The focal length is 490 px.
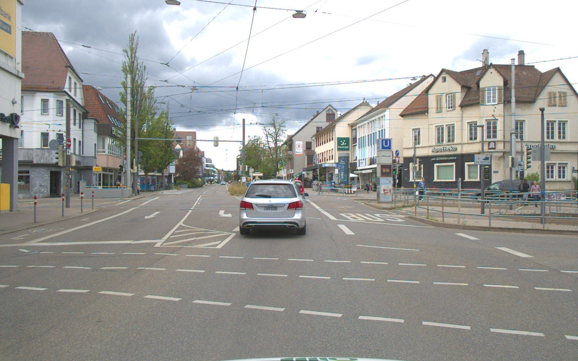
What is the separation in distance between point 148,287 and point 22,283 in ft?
6.72

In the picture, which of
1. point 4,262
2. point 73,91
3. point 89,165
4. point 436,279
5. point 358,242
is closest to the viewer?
point 436,279

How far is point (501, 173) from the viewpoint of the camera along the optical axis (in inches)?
1835

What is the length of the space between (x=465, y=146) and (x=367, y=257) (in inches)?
1676

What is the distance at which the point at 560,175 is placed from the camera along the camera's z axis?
164 feet

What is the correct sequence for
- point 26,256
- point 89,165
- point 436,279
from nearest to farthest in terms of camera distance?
point 436,279 < point 26,256 < point 89,165

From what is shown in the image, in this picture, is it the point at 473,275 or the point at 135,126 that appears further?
the point at 135,126

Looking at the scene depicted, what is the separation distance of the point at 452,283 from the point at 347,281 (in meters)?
1.56

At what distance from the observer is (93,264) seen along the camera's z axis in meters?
8.82

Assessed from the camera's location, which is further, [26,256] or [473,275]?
[26,256]

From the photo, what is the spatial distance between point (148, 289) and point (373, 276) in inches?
135

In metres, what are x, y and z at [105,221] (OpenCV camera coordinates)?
(-7.23, 1.62, 18.70)

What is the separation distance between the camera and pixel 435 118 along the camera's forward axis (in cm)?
5185

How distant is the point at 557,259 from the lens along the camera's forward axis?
378 inches

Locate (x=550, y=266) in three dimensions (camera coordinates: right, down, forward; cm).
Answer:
(470, 155, 890)

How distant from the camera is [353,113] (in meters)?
78.0

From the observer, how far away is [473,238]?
13179mm

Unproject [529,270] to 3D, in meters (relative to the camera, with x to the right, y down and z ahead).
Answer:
(4.10, 1.54, 8.43)

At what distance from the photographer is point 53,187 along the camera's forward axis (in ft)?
153

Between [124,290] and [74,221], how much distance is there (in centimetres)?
1391

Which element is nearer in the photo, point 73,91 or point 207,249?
point 207,249

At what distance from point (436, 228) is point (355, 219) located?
3829mm

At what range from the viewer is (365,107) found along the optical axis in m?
78.3
